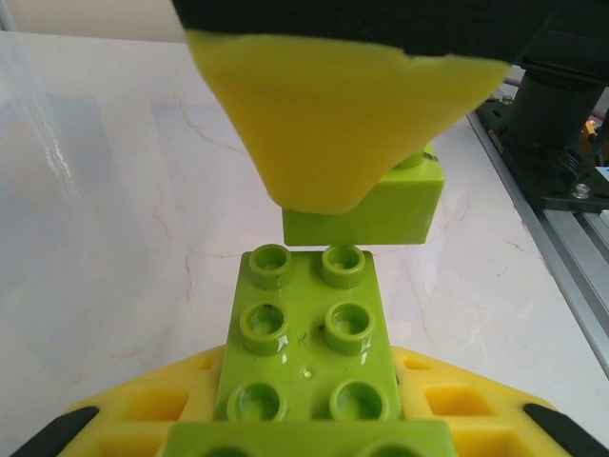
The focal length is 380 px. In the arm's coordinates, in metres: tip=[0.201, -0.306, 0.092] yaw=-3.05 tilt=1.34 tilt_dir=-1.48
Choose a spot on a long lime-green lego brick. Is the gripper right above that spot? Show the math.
Long lime-green lego brick: pixel (306, 328)
Spot straight below the gripper: (311, 367)
Gap right in the picture ~ -0.002 m
Gap up in the picture ~ -0.007 m, ignoring height (the point only appears above the landing spot because of the viewpoint)
Picture right, in the arm's axes = (cos(yaw), sin(yaw)) = (cos(-3.05), sin(-3.05)) = (-0.996, -0.091)
Picture up, in the arm's axes = (-sin(yaw), cos(yaw)) = (0.091, -0.996)
Move = gap right * picture right + gap up * picture up = -0.002 * (-0.996, -0.091) + (-0.007) * (0.091, -0.996) = (0.001, 0.007) m
Target = tip + move = (0.201, -0.306) + (0.001, 0.007) = (0.202, -0.299) m
Length of the move = sqrt(0.001**2 + 0.007**2) = 0.007 m
Lined up (within 0.02 m)? 0.007 < 0.02, so yes
